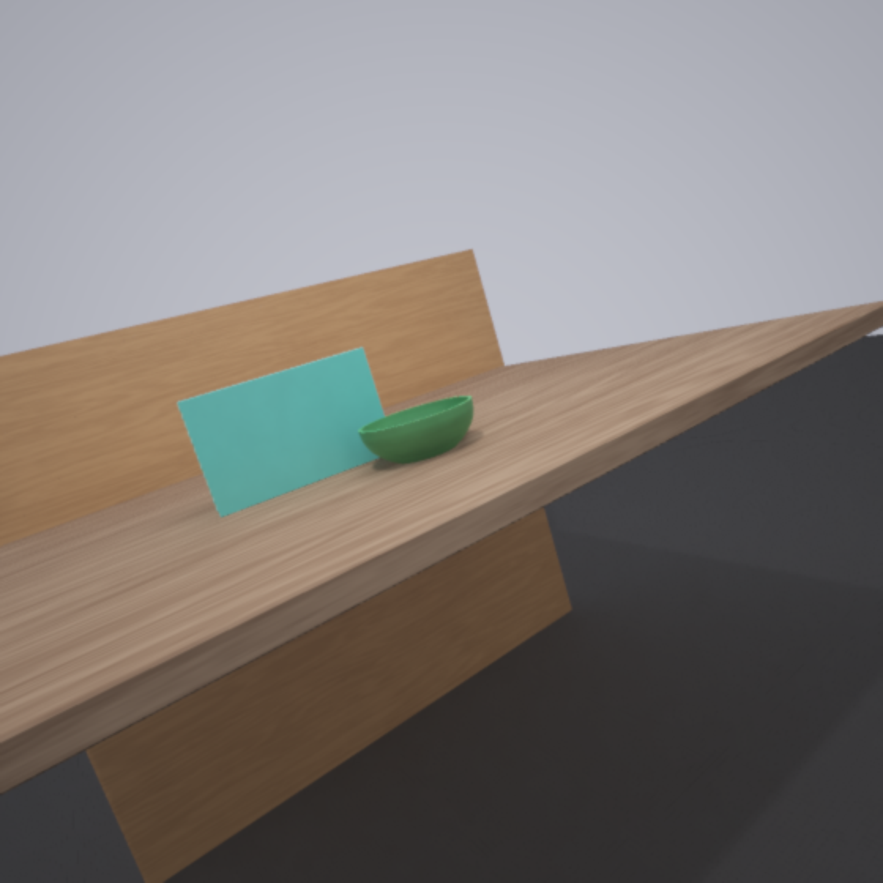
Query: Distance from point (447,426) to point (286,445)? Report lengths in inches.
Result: 9
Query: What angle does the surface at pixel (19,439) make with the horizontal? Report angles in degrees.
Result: 90
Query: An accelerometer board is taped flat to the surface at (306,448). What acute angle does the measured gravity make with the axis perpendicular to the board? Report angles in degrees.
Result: 90
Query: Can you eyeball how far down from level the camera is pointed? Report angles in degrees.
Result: 10
